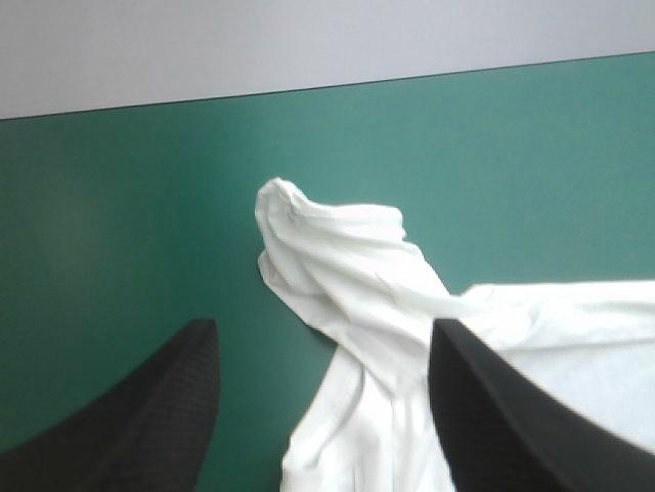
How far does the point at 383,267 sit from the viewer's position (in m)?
0.418

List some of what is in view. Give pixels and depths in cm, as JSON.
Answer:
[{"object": "bunched sleeve", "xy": [337, 272], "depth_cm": 41.9}]

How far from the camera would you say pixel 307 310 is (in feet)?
1.377

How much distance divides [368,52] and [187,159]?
0.218m

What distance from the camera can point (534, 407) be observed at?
0.080m

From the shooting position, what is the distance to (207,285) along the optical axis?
42.7 centimetres

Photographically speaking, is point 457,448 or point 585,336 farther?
point 585,336

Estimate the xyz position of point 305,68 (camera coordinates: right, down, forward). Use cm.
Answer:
(-1.8, -15.8, 52.5)

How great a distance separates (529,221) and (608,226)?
71 millimetres

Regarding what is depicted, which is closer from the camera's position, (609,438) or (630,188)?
(609,438)

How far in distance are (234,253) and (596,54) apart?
0.439 m

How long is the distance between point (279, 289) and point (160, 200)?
0.138 meters

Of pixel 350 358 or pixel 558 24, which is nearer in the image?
pixel 350 358

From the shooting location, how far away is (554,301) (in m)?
0.425

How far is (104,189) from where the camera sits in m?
0.460

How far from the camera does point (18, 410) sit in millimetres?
385

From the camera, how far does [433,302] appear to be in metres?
0.405

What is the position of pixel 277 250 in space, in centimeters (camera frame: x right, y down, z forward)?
(-3.9, 2.5, 43.2)
